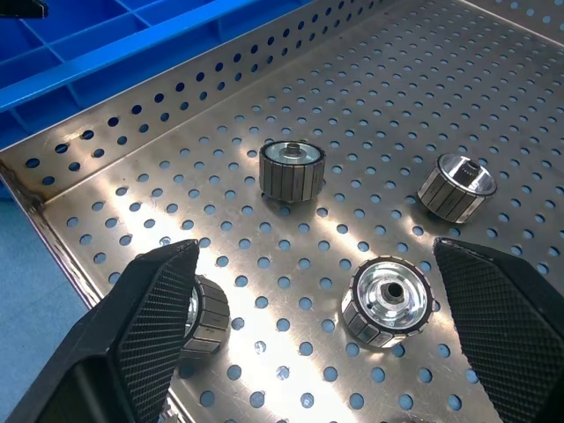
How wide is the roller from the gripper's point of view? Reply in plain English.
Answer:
I'd estimate 37 mm.
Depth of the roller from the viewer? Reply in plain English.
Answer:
It's about 160 mm away.
